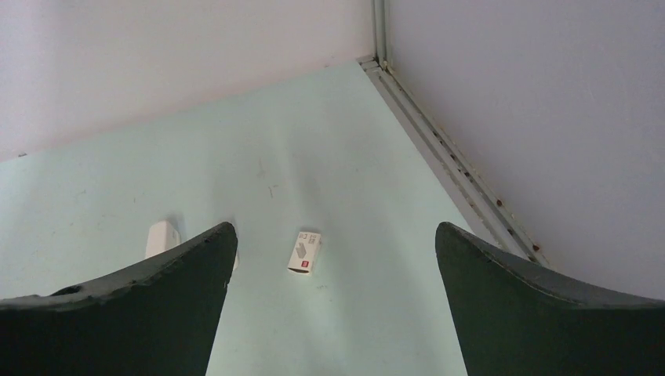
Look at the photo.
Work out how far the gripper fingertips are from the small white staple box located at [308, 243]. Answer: 11.7 in
